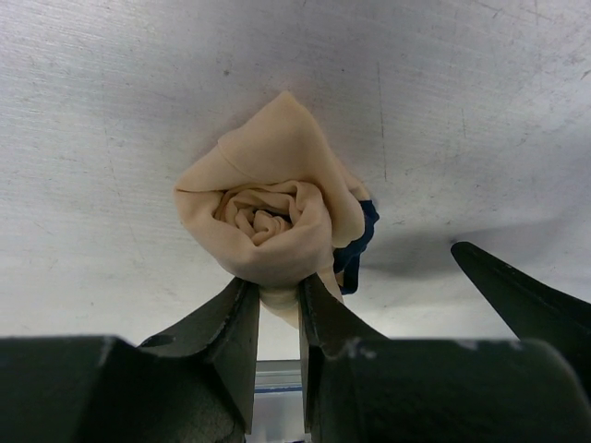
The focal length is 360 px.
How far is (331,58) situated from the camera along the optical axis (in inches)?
3.74

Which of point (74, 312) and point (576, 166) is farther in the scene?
point (74, 312)

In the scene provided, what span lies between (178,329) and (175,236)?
0.243 ft

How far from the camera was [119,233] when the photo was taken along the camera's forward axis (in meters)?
0.143

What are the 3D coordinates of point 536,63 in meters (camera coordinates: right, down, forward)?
(0.070, -0.047, 0.103)

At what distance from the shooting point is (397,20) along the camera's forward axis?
0.089 meters

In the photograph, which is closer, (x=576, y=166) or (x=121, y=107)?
(x=121, y=107)

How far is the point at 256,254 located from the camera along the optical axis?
0.109 meters

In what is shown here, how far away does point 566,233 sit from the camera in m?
0.187

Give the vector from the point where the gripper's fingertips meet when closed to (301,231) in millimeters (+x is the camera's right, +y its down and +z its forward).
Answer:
(7, -15, -40)

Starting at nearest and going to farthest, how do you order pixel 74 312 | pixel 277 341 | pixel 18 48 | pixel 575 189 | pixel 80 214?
pixel 18 48 < pixel 80 214 < pixel 575 189 < pixel 74 312 < pixel 277 341

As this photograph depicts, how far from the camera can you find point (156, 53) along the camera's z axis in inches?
3.47

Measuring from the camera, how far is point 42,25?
8.0 cm

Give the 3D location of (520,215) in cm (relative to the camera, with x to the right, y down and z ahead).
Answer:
(10.6, -0.5, 16.8)

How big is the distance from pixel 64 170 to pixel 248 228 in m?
0.061

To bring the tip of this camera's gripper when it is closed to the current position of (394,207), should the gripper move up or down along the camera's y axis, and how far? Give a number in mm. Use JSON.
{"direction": "up", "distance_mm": 25}

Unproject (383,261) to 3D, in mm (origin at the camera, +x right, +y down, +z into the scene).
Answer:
(47, 19, 188)

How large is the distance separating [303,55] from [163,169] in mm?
58

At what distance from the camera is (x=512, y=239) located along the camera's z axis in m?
0.185

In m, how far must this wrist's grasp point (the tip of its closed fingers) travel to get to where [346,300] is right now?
0.087

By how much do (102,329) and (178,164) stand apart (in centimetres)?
14.7

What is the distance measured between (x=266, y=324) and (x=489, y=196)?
15.2 centimetres

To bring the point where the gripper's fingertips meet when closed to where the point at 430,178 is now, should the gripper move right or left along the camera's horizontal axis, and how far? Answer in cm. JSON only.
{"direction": "right", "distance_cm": 5.8}

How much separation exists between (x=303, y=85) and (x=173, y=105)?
0.037 metres

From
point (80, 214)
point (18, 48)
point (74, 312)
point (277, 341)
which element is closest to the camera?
point (18, 48)

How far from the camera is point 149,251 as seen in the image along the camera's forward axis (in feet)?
0.508

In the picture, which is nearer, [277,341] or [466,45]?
[466,45]
